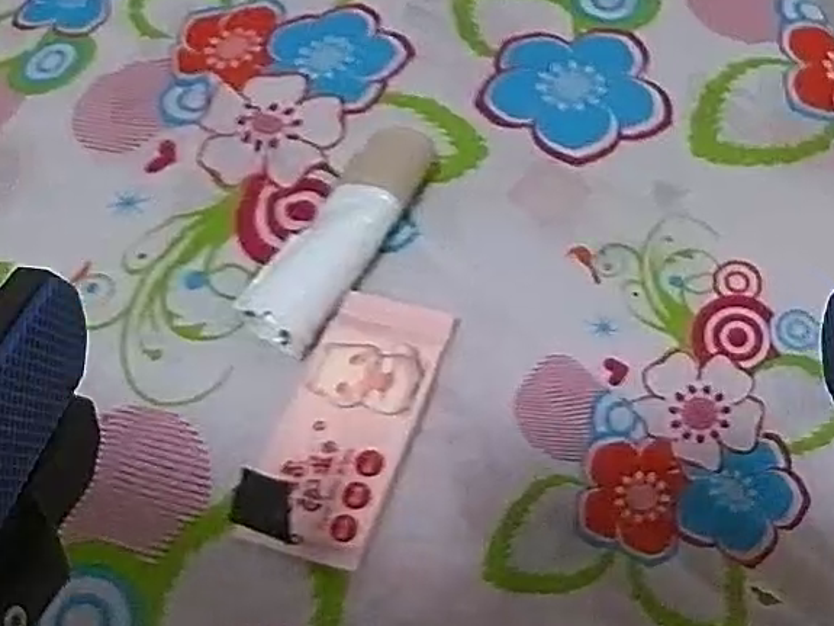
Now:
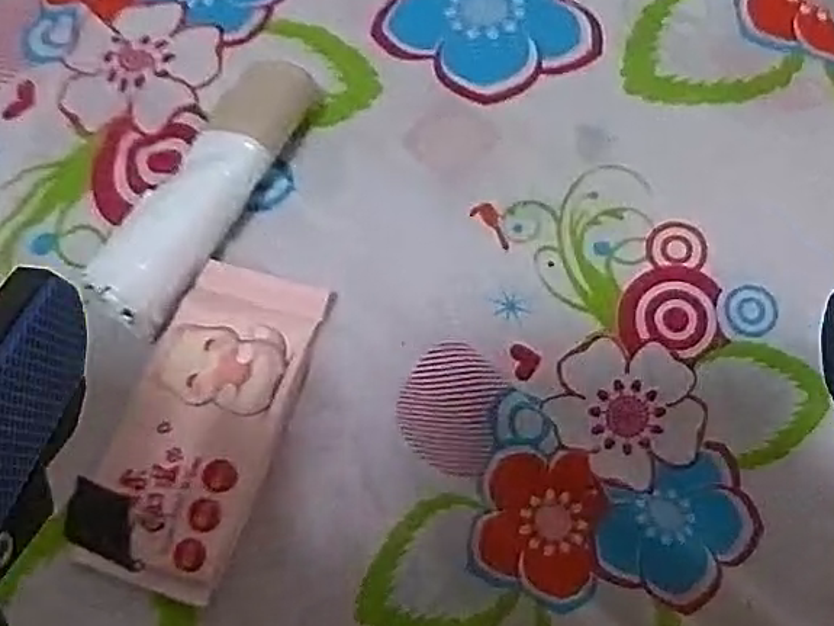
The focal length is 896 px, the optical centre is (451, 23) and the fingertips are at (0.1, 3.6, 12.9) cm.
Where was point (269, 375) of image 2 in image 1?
[408, 383]
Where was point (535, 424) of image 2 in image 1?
[626, 419]
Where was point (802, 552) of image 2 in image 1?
out of view
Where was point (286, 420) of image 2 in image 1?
[421, 418]
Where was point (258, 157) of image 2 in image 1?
[391, 208]
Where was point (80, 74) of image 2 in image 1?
[216, 135]
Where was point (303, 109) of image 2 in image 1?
[423, 168]
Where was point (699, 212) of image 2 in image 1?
[755, 253]
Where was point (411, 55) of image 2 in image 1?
[510, 124]
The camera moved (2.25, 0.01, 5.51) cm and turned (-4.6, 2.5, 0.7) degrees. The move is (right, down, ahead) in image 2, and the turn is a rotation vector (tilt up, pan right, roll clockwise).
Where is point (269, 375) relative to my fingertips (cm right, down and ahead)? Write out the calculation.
Same point in image 1: (408, 383)
Lens distortion: too large to triangulate
Depth by eye: about 20.9 cm
Right of the camera: about -4.5 cm
Down from the camera: about 8.8 cm
From the fingertips = (right, down, depth) - fingertips = (-4.5, 8.8, 20.9) - (0.1, 3.6, 12.9) = (-4.6, 5.2, 8.0) cm
Is that point where the fingertips would close? no
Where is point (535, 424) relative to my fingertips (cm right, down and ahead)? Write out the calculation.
Same point in image 1: (626, 419)
Lens distortion: too large to triangulate
Depth by eye: about 20.1 cm
Right of the camera: about 2.1 cm
Down from the camera: about 9.7 cm
From the fingertips = (right, down, depth) - fingertips = (2.1, 9.7, 20.1) - (0.1, 3.6, 12.9) = (2.0, 6.1, 7.2) cm
Is that point where the fingertips would close? no
